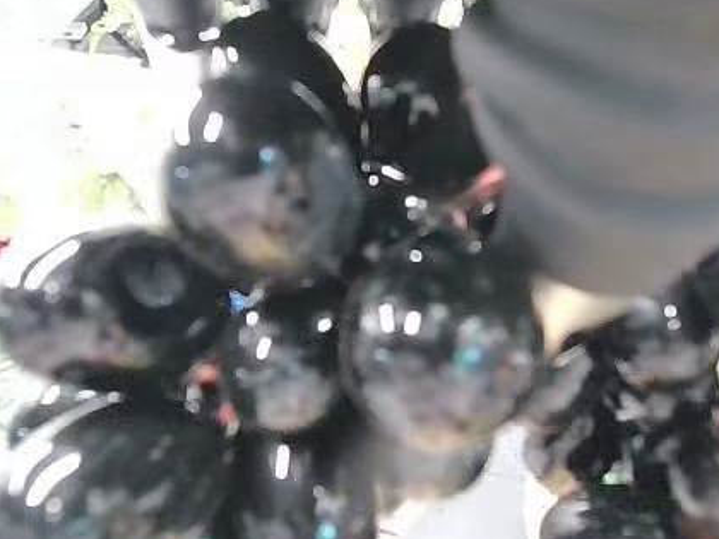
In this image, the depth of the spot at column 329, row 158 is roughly 0.065 meters.
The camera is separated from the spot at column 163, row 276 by 0.070 meters.
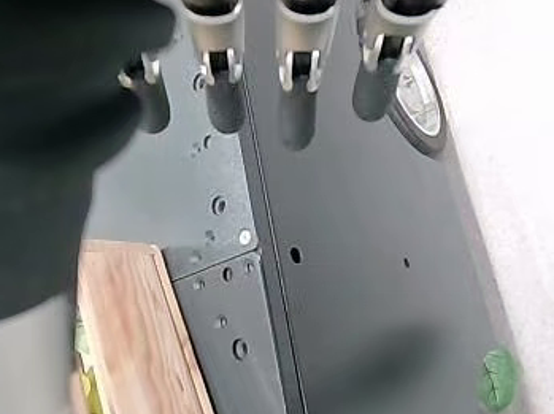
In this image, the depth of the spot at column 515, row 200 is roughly 0.641 meters.
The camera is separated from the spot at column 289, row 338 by 0.296 meters.
